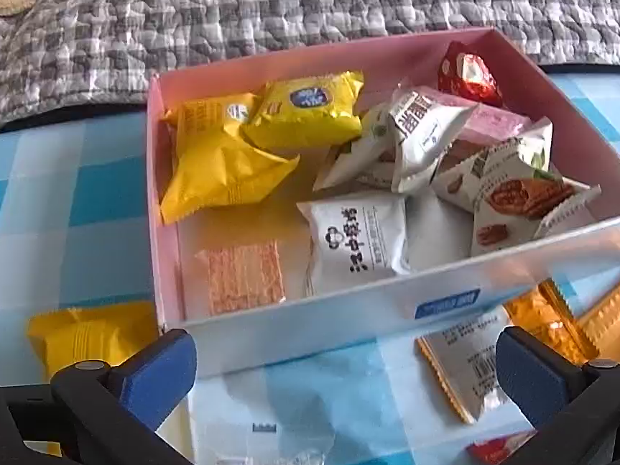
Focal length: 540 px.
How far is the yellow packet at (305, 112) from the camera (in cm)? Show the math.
Real size ~ 5.6 cm
Edges: (252, 118), (353, 107)
Size in pixels = sqrt((353 - 252)**2 + (118 - 107)**2) = 102 px
Distance from the camera = focal length * real size / size in pixels = 540 * 5.6 / 102 = 29.6 cm
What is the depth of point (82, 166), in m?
0.336
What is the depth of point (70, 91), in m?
0.354
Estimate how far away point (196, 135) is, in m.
0.278
